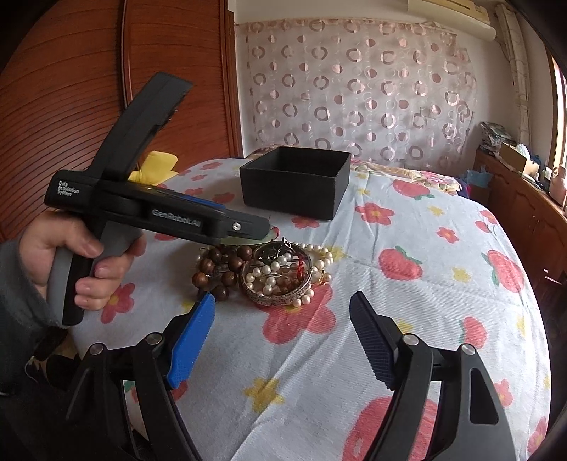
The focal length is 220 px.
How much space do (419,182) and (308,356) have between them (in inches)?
49.47

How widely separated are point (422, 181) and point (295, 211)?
1.14 meters

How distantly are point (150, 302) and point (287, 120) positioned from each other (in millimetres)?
2223

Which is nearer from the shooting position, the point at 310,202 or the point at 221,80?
the point at 310,202

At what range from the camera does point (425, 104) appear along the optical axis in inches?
53.31

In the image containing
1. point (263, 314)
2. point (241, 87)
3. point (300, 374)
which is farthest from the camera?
point (241, 87)

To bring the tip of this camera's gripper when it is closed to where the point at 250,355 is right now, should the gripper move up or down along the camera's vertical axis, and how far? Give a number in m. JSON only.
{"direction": "down", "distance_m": 0.044}

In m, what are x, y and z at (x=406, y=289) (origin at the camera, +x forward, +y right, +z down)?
(0.171, 0.113, 0.046)

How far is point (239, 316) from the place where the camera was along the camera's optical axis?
0.16 meters

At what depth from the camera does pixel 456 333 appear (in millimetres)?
126

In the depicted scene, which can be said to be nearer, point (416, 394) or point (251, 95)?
point (416, 394)

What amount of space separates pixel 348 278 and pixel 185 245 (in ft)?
0.60

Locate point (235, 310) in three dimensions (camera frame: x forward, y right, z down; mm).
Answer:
(167, -38, 58)

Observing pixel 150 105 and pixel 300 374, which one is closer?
pixel 150 105

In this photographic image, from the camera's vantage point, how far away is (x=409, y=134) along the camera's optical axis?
1.60m

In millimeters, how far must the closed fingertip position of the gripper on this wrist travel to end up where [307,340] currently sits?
42

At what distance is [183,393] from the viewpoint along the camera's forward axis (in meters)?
0.11

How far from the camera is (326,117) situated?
183.4 centimetres

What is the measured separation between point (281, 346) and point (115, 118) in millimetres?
991

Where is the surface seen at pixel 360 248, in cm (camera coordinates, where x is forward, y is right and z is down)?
(22.0, 8.3, 1.0)

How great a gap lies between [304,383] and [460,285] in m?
0.18

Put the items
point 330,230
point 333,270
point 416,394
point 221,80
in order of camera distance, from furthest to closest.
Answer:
1. point 221,80
2. point 330,230
3. point 333,270
4. point 416,394

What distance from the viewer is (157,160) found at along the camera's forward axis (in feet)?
2.06

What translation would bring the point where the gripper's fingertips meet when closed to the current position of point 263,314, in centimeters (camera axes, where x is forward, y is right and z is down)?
(3.5, -1.6, 2.2)

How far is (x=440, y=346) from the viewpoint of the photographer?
12.1cm

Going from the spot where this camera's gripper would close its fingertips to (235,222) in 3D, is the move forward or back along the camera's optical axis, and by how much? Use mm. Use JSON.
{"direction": "forward", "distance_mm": 25}

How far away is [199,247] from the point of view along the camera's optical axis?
235 mm
